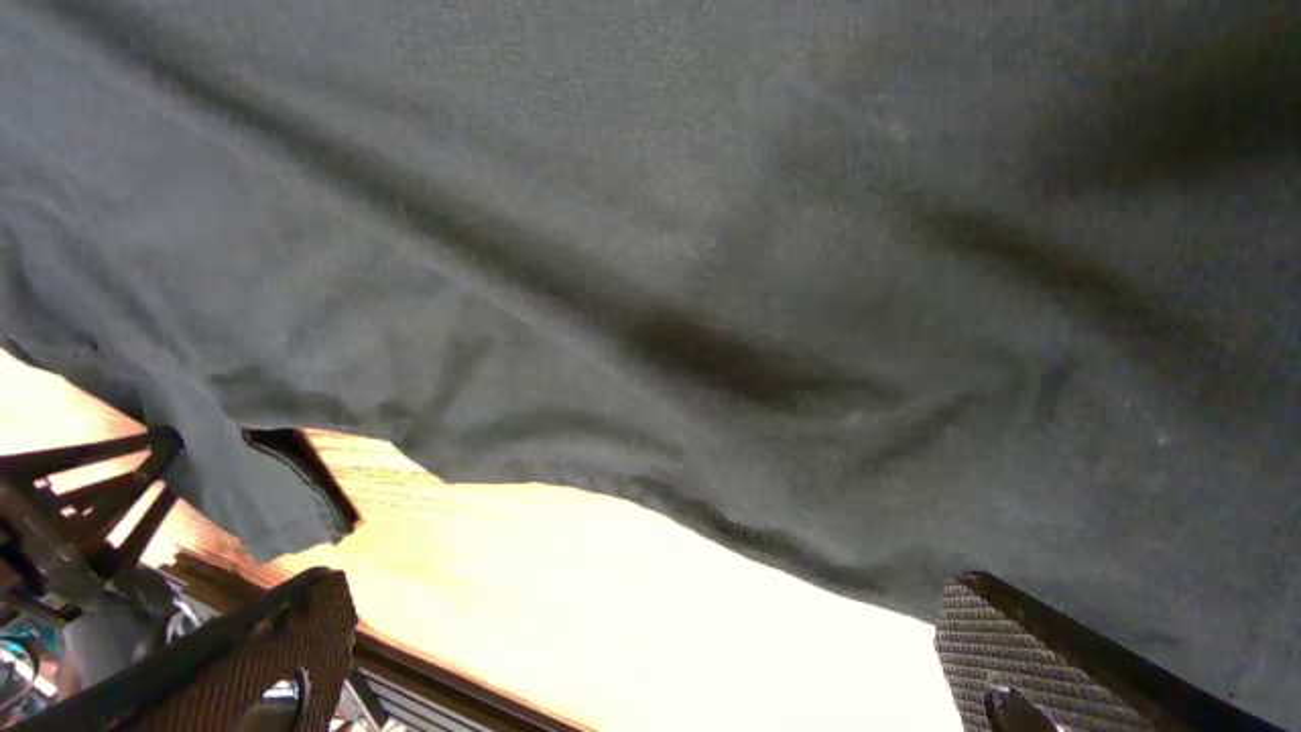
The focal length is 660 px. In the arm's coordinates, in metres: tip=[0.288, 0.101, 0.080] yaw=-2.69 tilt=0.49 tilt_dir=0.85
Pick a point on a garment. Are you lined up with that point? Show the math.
Garment: at (816, 273)
Spot straight below the gripper: (809, 318)
Offset right in the picture ≈ 0.000 m
Offset up in the picture ≈ 0.012 m
Picture right, in the arm's axes = (cos(yaw), sin(yaw)) = (cos(-2.69), sin(-2.69)) = (-0.900, -0.436)
Picture up, in the arm's axes = (-sin(yaw), cos(yaw)) = (0.436, -0.900)
Move = offset right · picture right + offset up · picture up = 0.000 · (-0.900, -0.436) + 0.012 · (0.436, -0.900) = (0.005, -0.011) m
Target = tip + move = (0.288, 0.101) + (0.005, -0.011) = (0.293, 0.090) m
Distance to move = √(0.005² + (-0.011)²) = 0.012 m
Lined up (within 0.02 m)? 0.012 < 0.02, so yes
